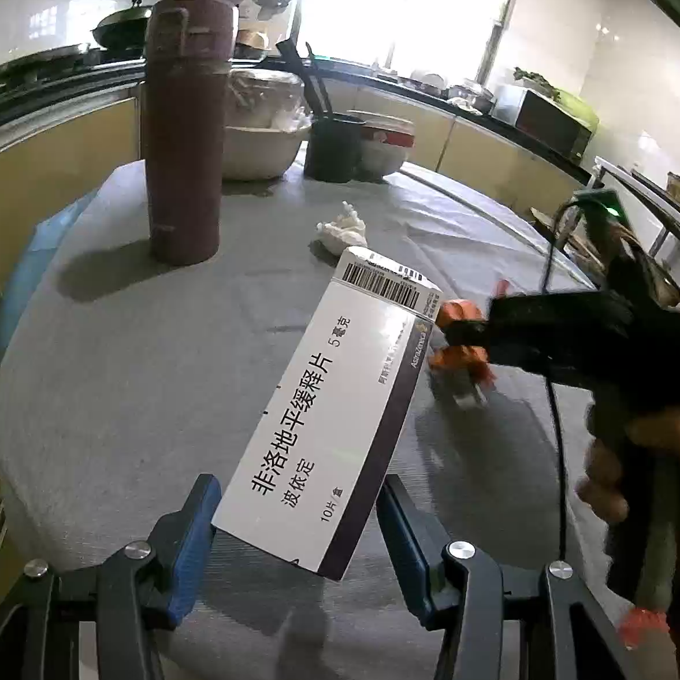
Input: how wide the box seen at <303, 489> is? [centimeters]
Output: 4.2 centimeters
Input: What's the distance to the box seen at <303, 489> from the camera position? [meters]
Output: 0.102 meters
